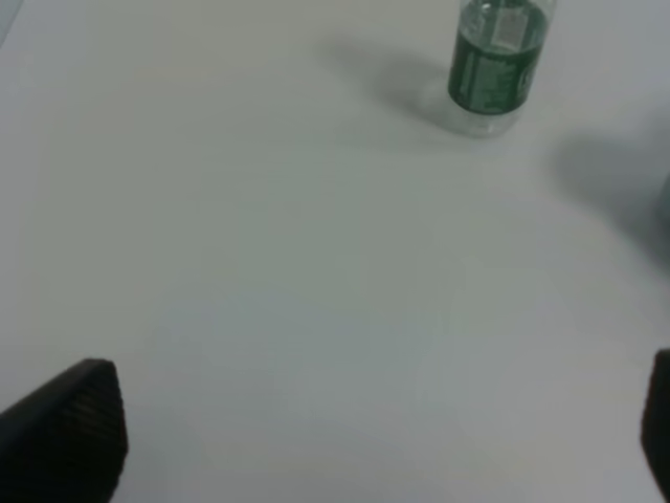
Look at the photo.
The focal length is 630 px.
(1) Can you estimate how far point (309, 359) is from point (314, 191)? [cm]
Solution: 11 cm
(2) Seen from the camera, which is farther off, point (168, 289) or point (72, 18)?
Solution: point (72, 18)
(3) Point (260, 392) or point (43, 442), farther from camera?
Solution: point (260, 392)
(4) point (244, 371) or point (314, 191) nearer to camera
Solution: point (244, 371)
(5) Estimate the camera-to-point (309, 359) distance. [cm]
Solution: 33 cm
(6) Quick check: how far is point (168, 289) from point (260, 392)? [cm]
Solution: 8 cm
